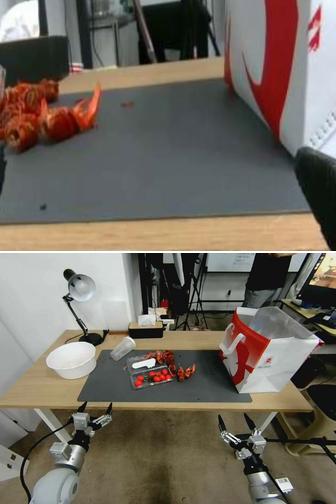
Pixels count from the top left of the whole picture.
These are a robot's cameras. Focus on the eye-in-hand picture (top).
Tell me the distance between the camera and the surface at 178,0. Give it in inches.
About 107.2in.
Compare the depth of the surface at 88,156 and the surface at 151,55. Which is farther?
The surface at 151,55.
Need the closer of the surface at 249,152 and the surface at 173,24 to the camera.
The surface at 249,152.
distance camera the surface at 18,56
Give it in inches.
About 29.8in.
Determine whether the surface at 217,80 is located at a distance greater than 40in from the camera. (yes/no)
No.
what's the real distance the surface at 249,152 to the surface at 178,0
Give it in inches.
About 99.1in.
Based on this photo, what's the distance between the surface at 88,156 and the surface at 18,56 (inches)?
About 20.0in.
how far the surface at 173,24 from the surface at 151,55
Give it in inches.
About 9.6in.
